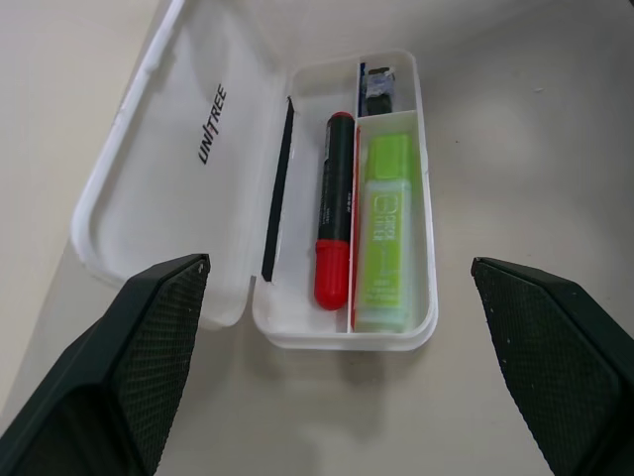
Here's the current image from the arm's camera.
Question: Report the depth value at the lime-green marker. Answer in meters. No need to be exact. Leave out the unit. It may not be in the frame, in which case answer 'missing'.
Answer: 0.20

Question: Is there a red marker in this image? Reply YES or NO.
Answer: YES

